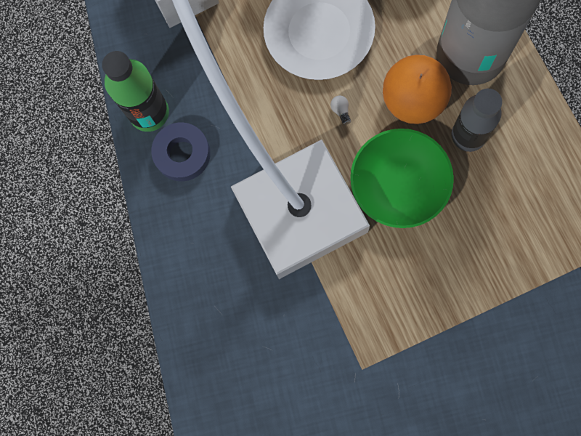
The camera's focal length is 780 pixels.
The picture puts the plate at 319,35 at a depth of 99.7 cm.
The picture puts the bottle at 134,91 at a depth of 87.3 cm.
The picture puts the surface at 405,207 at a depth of 94.7 cm.
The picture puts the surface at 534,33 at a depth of 175.0 cm.
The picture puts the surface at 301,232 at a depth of 90.4 cm.
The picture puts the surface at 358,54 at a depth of 97.9 cm.
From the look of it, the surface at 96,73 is 178.5 cm from the camera.
